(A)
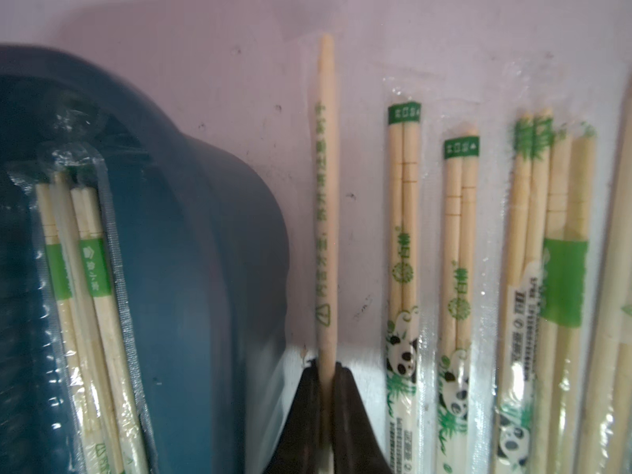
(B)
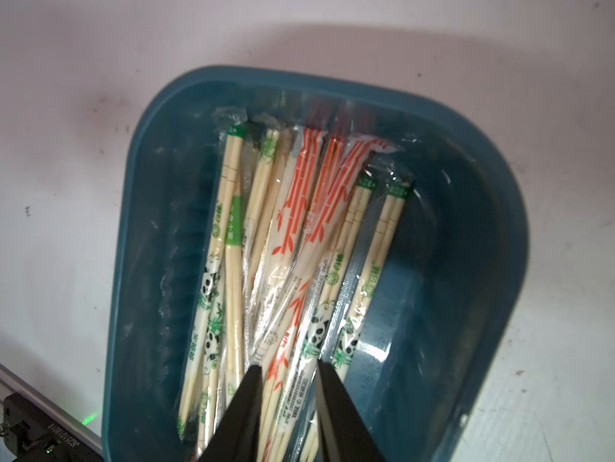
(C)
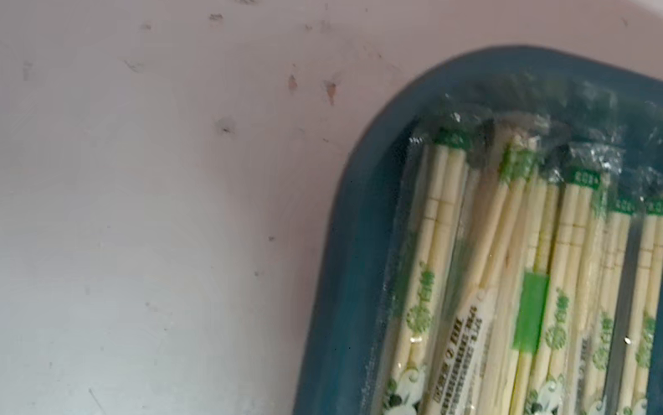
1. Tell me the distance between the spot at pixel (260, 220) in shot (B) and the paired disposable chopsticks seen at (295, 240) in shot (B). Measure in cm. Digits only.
2.5
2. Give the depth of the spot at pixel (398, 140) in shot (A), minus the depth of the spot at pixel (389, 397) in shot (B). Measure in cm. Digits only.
-5.9
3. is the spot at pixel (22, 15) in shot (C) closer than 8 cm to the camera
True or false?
False
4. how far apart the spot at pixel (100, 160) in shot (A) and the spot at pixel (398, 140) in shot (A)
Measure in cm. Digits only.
13.5
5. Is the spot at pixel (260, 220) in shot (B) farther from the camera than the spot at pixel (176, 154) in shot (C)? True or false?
False
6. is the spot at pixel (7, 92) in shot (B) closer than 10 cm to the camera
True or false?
False
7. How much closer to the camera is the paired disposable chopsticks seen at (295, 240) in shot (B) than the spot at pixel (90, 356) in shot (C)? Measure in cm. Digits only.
3.1
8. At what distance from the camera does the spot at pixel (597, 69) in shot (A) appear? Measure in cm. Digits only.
8.0
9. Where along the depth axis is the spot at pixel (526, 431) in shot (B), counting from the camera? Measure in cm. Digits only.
14.3
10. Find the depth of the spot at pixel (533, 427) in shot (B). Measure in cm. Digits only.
14.1
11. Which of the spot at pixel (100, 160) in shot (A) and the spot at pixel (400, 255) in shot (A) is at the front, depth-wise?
spot at pixel (400, 255) in shot (A)
